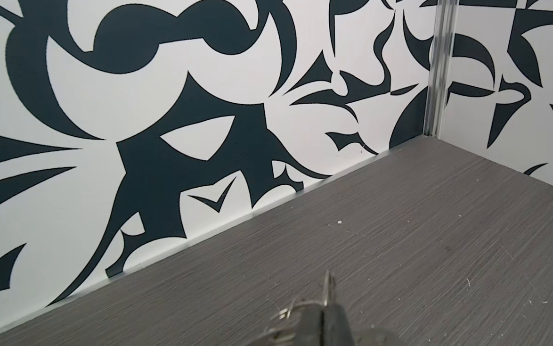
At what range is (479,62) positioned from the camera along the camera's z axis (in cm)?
68.0

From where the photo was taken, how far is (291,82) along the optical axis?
22.17 inches

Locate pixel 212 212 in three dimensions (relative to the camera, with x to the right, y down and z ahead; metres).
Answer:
(-0.105, 0.061, 0.571)

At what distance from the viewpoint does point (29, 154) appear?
406 mm

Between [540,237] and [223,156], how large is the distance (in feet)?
1.740

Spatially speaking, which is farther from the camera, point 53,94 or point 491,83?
point 491,83

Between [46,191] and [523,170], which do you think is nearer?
[46,191]

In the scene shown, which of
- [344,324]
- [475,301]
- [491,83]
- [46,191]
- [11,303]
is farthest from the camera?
[491,83]

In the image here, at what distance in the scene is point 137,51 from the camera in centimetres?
41.8

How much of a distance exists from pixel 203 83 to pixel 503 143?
0.692 m

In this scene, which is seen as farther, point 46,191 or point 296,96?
point 296,96

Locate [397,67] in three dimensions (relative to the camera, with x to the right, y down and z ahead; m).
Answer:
(0.289, -0.234, 0.698)

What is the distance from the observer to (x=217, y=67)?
0.482 meters

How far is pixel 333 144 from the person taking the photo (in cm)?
67.3

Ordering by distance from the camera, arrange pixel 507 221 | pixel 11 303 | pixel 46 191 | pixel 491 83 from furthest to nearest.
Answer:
pixel 491 83
pixel 507 221
pixel 11 303
pixel 46 191

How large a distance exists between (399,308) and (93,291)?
42.0cm

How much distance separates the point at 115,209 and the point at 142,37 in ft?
0.741

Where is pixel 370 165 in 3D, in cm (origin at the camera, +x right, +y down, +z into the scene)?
(21.9, -1.9, 70.0)

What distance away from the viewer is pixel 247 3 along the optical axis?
1.539 feet

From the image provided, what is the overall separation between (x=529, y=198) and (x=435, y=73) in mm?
368

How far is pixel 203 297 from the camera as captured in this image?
0.458 m

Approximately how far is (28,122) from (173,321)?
277mm

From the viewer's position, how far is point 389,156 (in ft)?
2.373
